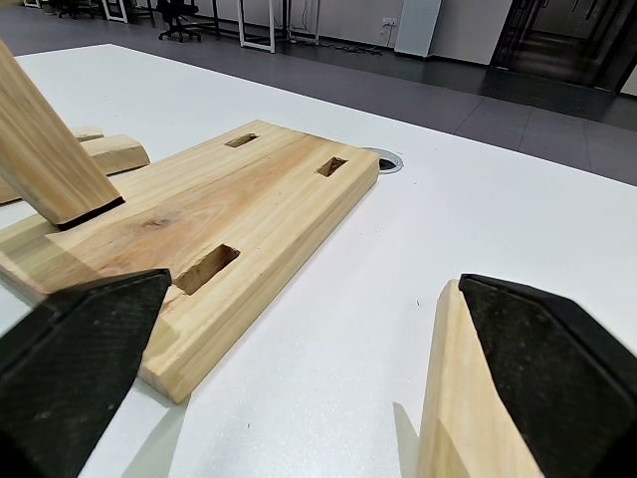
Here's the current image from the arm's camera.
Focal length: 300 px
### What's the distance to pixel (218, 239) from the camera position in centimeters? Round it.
17 centimeters

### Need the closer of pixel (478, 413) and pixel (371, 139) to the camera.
pixel (478, 413)

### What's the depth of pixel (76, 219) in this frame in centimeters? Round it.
17 centimeters

